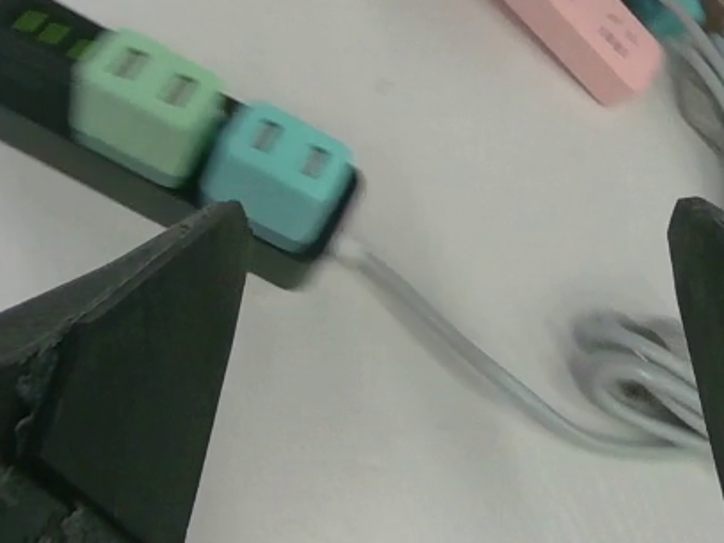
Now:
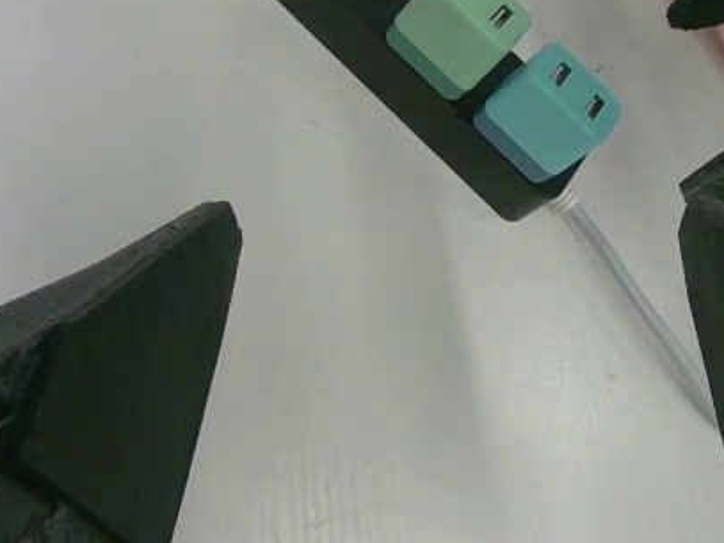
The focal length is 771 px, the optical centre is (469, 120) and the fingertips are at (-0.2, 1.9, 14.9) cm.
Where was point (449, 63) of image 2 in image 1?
[144, 152]
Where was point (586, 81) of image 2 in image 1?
[300, 132]
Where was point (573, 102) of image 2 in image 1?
[287, 163]
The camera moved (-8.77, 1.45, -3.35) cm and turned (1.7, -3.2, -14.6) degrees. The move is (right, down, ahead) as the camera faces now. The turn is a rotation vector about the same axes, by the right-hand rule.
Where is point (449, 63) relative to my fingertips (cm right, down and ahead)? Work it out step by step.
Same point in image 1: (144, 152)
Lens distortion: small
Without the rotation = (144, 152) rotated by (-1.7, 3.2, 14.6) degrees = (193, 98)
Shift in x = 193 - 449 = -256 px
Pixels from centre = 193 - 469 = -276 px
Depth = (focal length × move right - pixels from centre × move ahead) / shift = (771 × (-8.77) - (-276) × (-3.35)) / (-256) = (-6761.67 - 924.6) / (-256) = -7686.27 / (-256) = 30.0 cm
Right of the camera = (x - centre x) × depth / focal length = (449 - 469) × 30.0 / 771 = -0.8 cm
Down from the camera = (y - centre y) × depth / focal length = (63 - 120) × 30.0 / 771 = -2.2 cm
From the fingertips = (right, down, depth) - fingertips = (-0.8, -2.2, 30.0) - (-0.2, 1.9, 14.9) = (-0.6, -4.1, 15.1) cm
Between the fingers? no
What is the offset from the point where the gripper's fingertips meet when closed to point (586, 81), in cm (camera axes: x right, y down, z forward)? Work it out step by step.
Same point in image 1: (300, 132)
Lens distortion: small
Without the rotation = (300, 132) rotated by (-1.7, 3.2, 14.6) degrees = (344, 117)
Shift in x = 344 - 586 = -242 px
Pixels from centre = 344 - 469 = -125 px
Depth = (focal length × move right - pixels from centre × move ahead) / shift = (771 × (-8.77) - (-125) × (-3.35)) / (-242) = (-6761.67 - 418.75) / (-242) = -7180.42 / (-242) = 29.7 cm
Right of the camera = (x - centre x) × depth / focal length = (586 - 469) × 29.7 / 771 = 4.5 cm
Down from the camera = (y - centre y) × depth / focal length = (81 - 120) × 29.7 / 771 = -1.5 cm
From the fingertips = (right, down, depth) - fingertips = (4.5, -1.5, 29.7) - (-0.2, 1.9, 14.9) = (4.7, -3.4, 14.8) cm
Between the fingers? no
